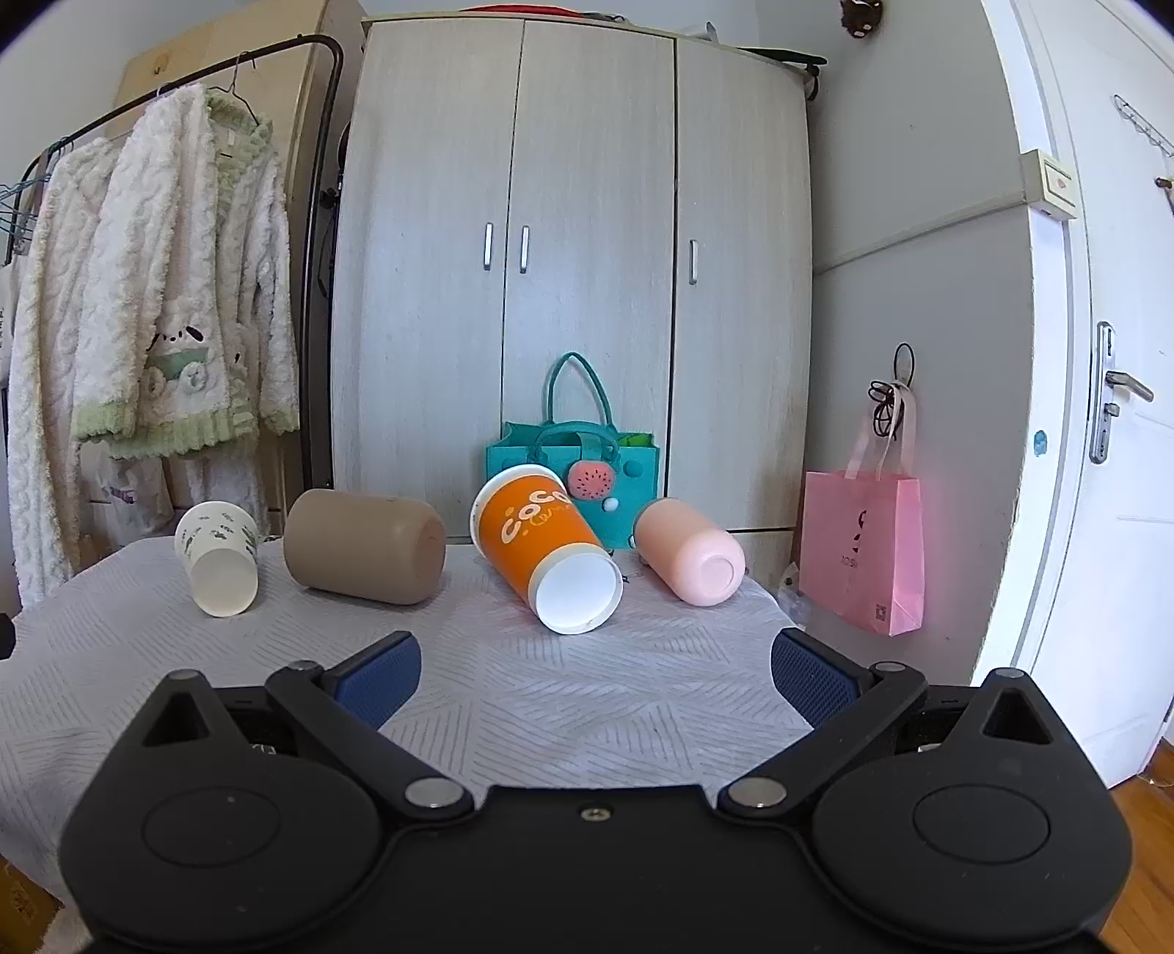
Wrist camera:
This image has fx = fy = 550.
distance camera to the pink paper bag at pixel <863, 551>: 872 mm
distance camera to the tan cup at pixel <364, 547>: 338 mm
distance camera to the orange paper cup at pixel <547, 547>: 339 mm
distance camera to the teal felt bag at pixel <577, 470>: 894 mm
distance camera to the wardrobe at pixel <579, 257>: 1013 mm
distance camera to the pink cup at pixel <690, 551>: 379 mm
